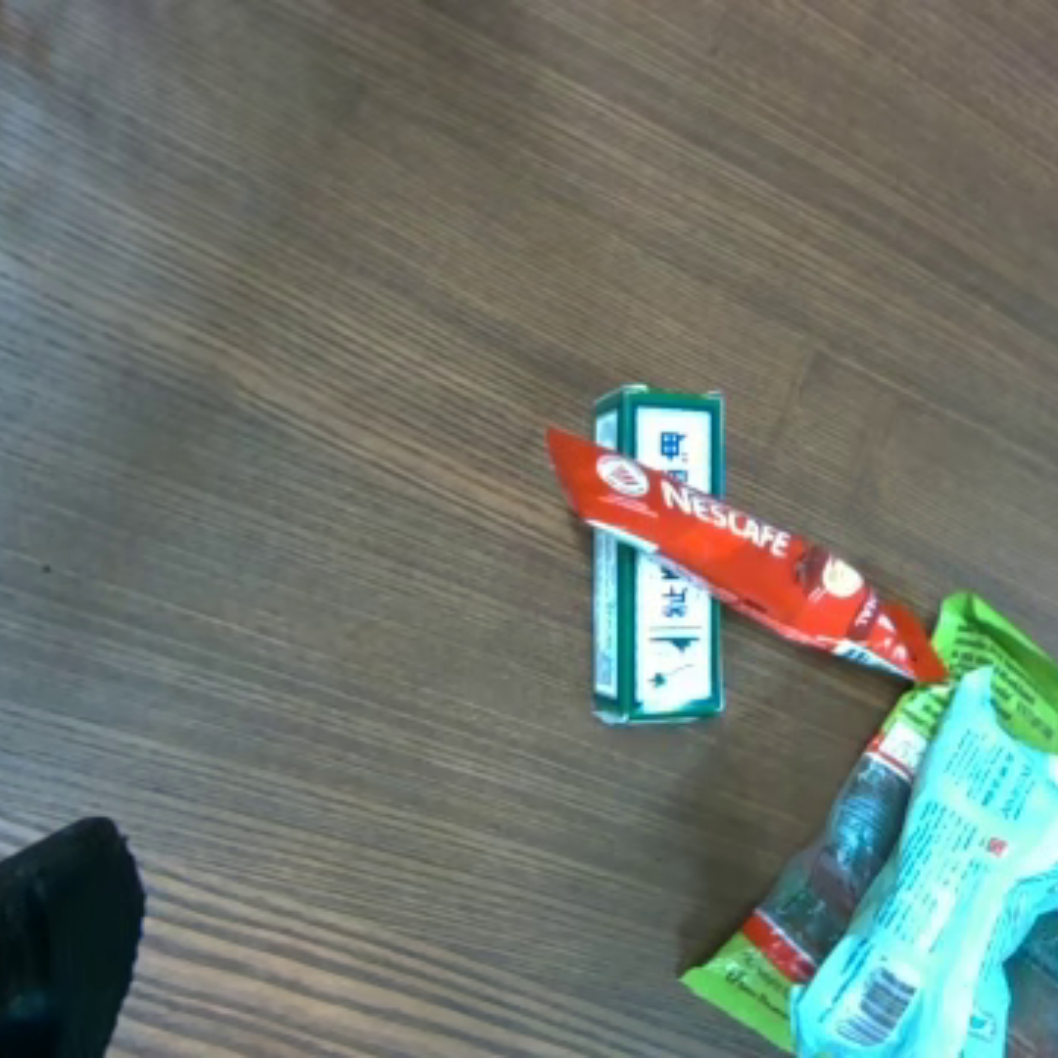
1. Considering only horizontal position, should the red sachet be moved right or left to be centred in the frame?
Left.
2. is the red sachet too wide for a gripper opening of 1 cm?
Yep.
